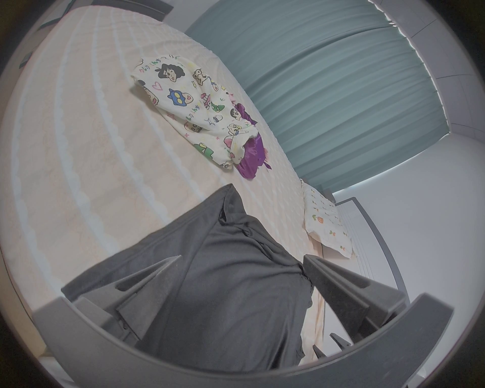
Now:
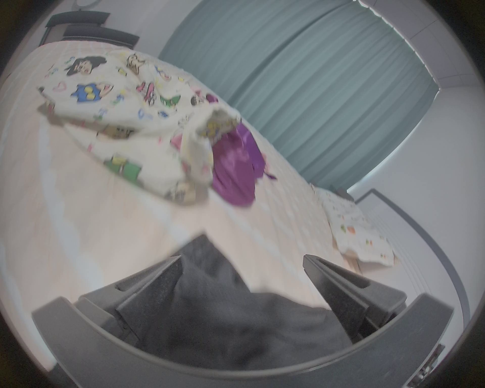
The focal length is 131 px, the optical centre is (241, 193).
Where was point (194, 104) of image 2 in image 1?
[233, 115]
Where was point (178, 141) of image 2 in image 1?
[229, 143]
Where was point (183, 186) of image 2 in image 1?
[228, 163]
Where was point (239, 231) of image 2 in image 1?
[244, 189]
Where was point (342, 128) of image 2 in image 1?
[343, 138]
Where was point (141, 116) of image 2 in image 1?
[210, 123]
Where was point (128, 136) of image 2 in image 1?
[199, 130]
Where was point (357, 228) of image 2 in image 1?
[326, 220]
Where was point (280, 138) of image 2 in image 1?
[286, 133]
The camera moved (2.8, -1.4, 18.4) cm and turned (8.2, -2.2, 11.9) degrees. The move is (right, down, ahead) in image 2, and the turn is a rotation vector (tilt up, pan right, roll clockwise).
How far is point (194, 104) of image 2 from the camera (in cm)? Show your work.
In image 1: (233, 115)
Lens distortion: too large to triangulate
Estimated depth ~ 19.4 cm
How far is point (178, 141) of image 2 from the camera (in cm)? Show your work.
In image 1: (229, 143)
Lens distortion: too large to triangulate
Estimated depth ~ 12.5 cm
